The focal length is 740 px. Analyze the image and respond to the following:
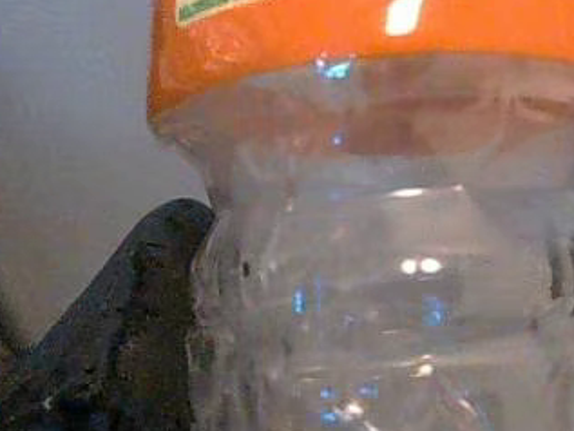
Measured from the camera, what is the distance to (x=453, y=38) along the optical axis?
60 mm

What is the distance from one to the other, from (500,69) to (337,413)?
0.114 feet

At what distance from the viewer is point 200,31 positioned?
0.069 m

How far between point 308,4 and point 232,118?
0.013 m

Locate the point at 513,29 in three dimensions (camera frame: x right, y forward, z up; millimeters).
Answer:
(19, 61, 16)

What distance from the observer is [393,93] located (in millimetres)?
63

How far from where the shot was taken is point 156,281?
0.077 metres

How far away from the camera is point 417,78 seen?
0.203 ft

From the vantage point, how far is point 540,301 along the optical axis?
0.225 ft

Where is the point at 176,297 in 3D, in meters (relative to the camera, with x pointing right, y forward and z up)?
(-0.011, 0.078, -0.008)

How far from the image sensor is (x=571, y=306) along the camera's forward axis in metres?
0.069

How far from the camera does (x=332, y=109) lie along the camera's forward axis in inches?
2.56

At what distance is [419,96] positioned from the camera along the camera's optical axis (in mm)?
63

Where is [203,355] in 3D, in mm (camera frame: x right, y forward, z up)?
(-8, 76, -14)

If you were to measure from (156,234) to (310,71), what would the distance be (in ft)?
0.098
